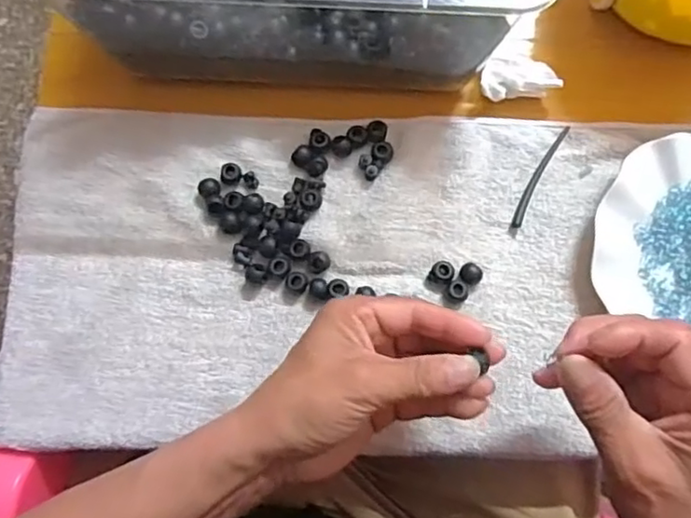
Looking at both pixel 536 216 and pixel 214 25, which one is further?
pixel 536 216

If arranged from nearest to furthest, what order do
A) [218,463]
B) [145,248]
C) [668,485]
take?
[668,485]
[218,463]
[145,248]

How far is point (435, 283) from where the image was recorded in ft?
1.41

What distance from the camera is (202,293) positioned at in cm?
42.9

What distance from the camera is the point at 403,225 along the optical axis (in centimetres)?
44.0

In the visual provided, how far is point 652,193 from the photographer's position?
17.06 inches

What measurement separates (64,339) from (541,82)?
0.38 metres

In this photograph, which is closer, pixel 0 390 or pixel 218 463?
pixel 218 463

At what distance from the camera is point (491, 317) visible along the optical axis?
0.43m

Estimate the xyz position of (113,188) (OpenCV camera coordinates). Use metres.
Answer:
(-0.165, -0.050, 0.445)

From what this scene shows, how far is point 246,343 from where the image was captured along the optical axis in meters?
0.42

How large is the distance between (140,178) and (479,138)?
24.5 centimetres

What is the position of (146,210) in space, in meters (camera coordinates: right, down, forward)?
(-0.141, -0.035, 0.443)

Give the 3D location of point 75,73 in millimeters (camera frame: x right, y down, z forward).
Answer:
(-204, -140, 472)

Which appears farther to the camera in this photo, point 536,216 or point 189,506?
point 536,216

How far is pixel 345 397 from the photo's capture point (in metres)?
0.31

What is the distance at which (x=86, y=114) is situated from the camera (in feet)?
1.43

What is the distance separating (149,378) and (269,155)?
175 mm

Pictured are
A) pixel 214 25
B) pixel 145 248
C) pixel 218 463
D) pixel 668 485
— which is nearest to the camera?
pixel 668 485

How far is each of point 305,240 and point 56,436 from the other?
0.21 m

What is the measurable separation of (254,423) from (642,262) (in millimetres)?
287

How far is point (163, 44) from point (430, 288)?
0.24 meters

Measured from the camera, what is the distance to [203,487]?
12.78 inches
